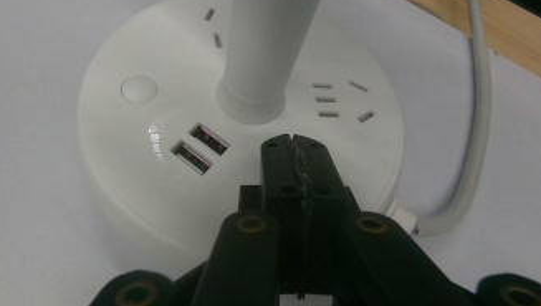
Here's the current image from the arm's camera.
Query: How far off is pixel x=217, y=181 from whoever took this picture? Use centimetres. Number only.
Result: 11.0
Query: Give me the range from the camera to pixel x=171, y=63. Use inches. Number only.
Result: 5.0
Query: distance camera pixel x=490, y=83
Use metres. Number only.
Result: 0.196
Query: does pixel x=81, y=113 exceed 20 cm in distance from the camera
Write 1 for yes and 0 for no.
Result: 0
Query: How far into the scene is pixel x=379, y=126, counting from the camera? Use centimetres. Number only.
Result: 13.3
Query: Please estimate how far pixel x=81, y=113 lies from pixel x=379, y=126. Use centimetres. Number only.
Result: 10.3
